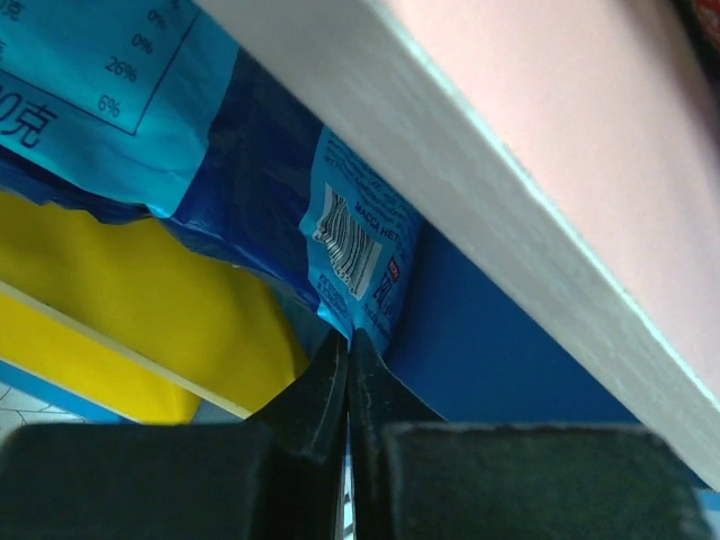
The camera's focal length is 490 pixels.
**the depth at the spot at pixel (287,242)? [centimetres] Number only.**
11.9

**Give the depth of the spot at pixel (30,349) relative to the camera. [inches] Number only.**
9.2

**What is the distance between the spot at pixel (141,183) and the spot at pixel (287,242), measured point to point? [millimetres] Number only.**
35

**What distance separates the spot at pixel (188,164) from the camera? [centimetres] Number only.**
10.4

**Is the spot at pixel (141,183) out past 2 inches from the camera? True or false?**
True.

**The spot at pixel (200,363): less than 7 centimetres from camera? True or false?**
False.

